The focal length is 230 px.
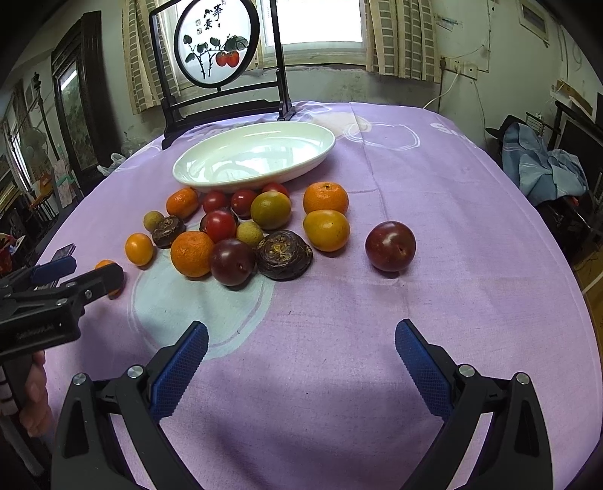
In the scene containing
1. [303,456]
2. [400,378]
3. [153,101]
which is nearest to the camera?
[303,456]

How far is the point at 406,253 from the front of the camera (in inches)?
6.53

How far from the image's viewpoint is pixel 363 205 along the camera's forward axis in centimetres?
24.9

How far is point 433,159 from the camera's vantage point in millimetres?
311

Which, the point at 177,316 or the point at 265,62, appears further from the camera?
the point at 265,62

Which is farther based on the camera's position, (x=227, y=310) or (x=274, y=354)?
(x=227, y=310)

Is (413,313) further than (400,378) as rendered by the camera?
Yes

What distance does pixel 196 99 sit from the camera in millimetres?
471

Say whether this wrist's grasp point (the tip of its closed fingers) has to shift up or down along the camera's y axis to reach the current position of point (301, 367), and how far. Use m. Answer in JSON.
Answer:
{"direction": "down", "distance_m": 0.036}

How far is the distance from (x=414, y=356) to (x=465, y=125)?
4.414 feet

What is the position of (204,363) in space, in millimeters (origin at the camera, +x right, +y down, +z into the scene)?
(-70, 76, 143)

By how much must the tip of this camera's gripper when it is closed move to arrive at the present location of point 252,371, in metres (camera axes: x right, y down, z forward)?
(-0.035, 0.040, 0.010)

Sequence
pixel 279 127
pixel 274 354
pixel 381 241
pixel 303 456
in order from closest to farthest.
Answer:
pixel 303 456, pixel 274 354, pixel 381 241, pixel 279 127

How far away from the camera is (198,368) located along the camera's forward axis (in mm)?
140

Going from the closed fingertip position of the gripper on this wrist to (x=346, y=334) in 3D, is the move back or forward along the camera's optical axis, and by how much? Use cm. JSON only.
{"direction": "forward", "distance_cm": 2.2}

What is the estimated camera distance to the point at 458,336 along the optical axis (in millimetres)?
135

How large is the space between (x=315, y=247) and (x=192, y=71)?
0.636 m

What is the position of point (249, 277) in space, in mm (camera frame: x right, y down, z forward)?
(-45, 18, 194)

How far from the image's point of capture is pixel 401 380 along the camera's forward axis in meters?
0.124

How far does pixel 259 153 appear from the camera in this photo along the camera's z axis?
36.0 centimetres

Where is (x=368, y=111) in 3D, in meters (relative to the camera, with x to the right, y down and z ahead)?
(0.164, -0.362, 0.482)

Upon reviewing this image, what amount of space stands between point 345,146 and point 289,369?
13.69 inches

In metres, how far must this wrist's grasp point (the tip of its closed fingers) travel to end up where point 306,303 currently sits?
0.043

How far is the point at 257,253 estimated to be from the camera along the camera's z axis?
0.614 feet

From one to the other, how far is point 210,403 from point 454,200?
322mm

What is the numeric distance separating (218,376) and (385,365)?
0.112 meters

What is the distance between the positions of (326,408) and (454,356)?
9.4cm
